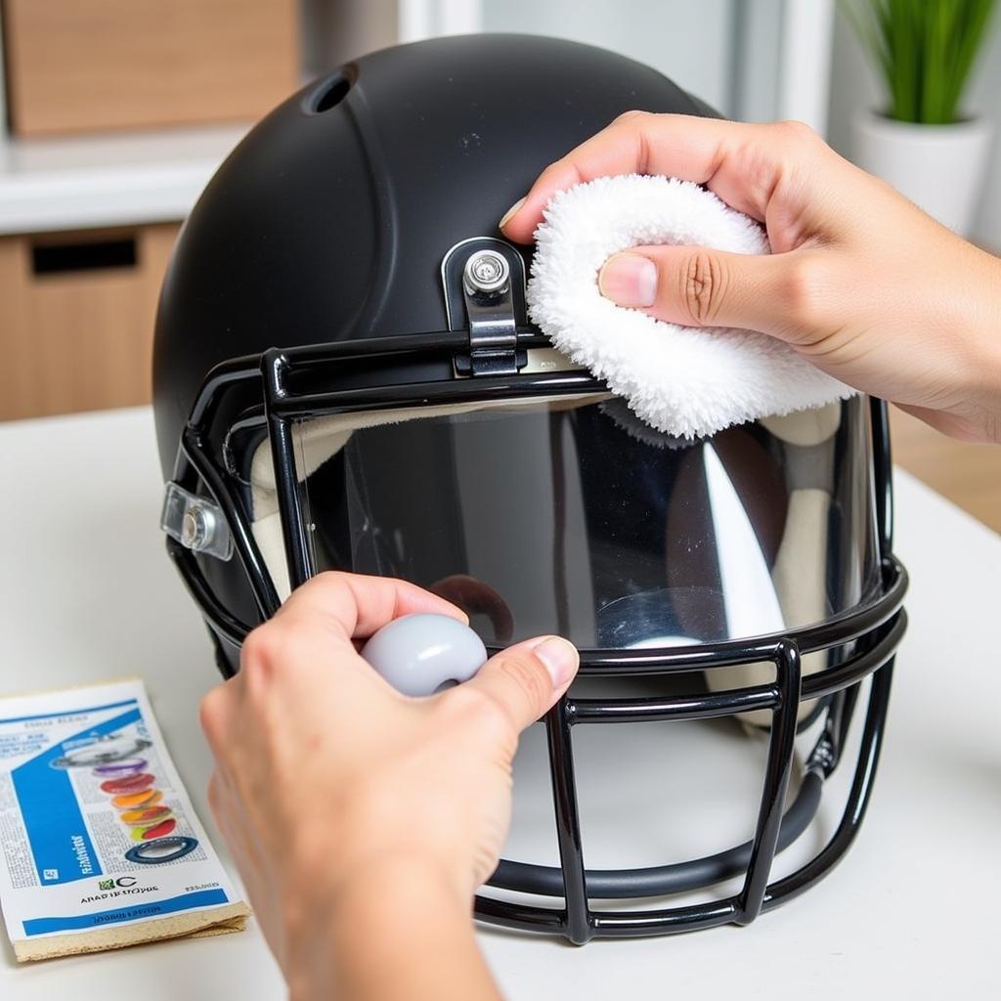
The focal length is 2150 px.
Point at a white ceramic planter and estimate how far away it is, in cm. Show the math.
Position in the image: (928, 163)
Endpoints: (853, 128), (980, 189)
Span in the image = √((980 − 853)² + (189 − 128)²) = 141 px
Physical span ≈ 11.9 cm
Depth = focal length × physical span / span in the image = 2150 × 11.9 / 141 = 181.5 cm
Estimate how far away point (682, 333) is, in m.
0.68
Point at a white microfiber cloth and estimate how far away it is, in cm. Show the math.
Position in the image: (641, 342)
Endpoints: (551, 201), (770, 414)
Span in the image = √((770 − 551)² + (414 − 201)²) = 305 px
Physical span ≈ 9.6 cm
Depth = focal length × physical span / span in the image = 2150 × 9.6 / 305 = 67.7 cm
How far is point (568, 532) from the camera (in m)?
0.69
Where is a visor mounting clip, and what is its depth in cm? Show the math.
Position in the image: (486, 304)
Endpoints: (478, 238), (494, 374)
Span in the image = √((494 − 478)² + (374 − 238)²) = 137 px
Physical span ≈ 4.4 cm
Depth = focal length × physical span / span in the image = 2150 × 4.4 / 137 = 69.1 cm
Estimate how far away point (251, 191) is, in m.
0.74
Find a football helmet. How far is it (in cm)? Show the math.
Position in the image: (518, 462)
Endpoints: (245, 140), (841, 855)
Span in the image = √((841 − 245)² + (855 − 140)²) = 931 px
Physical span ≈ 30.1 cm
Depth = focal length × physical span / span in the image = 2150 × 30.1 / 931 = 69.5 cm
